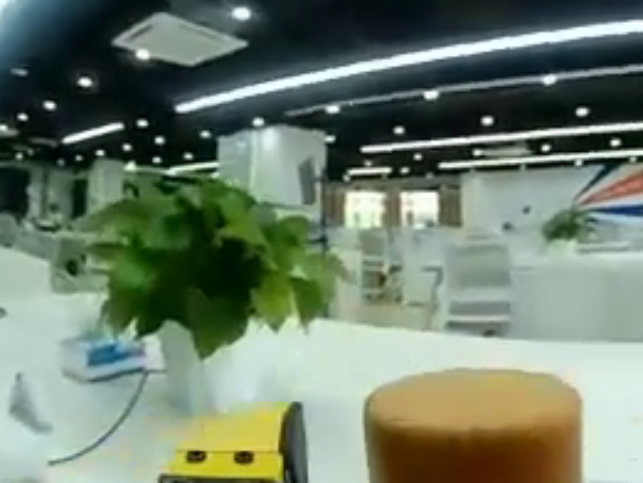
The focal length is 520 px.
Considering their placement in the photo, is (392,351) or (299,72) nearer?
(392,351)

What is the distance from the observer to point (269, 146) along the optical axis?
17.633ft

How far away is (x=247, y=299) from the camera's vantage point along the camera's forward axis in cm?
63.5

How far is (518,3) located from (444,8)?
1.843ft

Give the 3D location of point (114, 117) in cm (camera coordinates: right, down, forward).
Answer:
(-251.8, -130.7, 569.6)

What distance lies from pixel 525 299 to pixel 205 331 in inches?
31.01

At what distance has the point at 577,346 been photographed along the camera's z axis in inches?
38.26

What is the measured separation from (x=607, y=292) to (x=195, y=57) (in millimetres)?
4101

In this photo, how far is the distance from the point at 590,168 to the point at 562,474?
5.051m

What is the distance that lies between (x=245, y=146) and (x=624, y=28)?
3.884 meters

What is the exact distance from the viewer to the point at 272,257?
24.91 inches

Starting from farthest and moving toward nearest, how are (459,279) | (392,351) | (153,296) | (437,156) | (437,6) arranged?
1. (437,156)
2. (437,6)
3. (459,279)
4. (392,351)
5. (153,296)

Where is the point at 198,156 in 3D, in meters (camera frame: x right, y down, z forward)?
(-1.405, -0.881, 5.670)

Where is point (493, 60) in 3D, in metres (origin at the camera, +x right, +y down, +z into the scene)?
(1.514, -1.633, 4.291)

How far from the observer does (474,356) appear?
38.14 inches

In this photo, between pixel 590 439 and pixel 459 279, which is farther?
pixel 459 279

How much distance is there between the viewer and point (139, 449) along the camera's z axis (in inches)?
21.37

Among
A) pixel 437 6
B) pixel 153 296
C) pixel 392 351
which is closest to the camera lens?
pixel 153 296

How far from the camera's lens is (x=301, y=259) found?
669mm

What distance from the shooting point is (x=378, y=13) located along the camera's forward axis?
144.93 inches

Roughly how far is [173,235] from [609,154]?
480.3 centimetres

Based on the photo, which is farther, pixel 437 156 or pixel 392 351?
pixel 437 156

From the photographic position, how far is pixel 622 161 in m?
4.306
